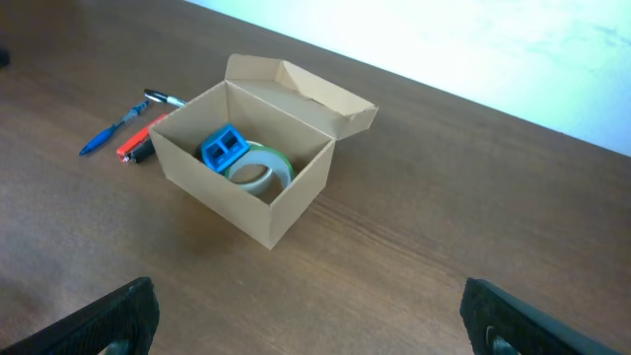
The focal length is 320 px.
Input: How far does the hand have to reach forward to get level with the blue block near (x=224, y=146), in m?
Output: 0.306m
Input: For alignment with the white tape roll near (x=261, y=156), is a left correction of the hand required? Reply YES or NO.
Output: YES
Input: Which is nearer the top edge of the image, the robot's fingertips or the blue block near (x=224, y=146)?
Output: the blue block near (x=224, y=146)
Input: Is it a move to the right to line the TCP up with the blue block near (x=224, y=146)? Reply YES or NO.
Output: NO
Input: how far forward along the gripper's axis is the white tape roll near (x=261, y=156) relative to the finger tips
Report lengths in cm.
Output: 32.1cm
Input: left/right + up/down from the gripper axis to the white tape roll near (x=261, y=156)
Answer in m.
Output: 0.069m left and 0.079m down
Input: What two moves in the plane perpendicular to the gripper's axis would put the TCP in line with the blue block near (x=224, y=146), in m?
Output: 0.112m left and 0.061m down
